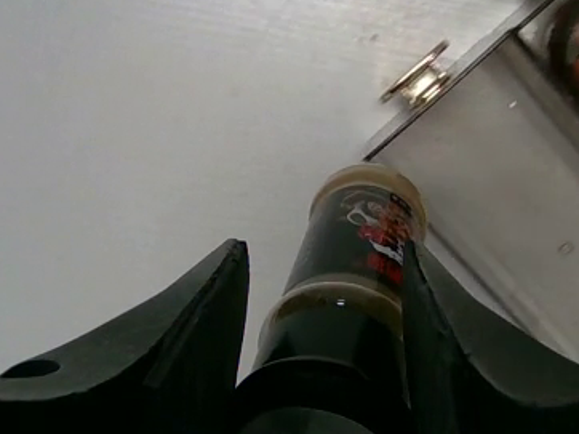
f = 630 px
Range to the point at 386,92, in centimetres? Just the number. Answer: 30.5
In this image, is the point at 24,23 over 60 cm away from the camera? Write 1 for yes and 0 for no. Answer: 0
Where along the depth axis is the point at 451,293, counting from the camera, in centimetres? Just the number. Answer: 10.7
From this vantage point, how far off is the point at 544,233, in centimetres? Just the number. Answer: 31.6
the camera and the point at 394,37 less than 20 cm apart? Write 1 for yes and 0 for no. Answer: 0
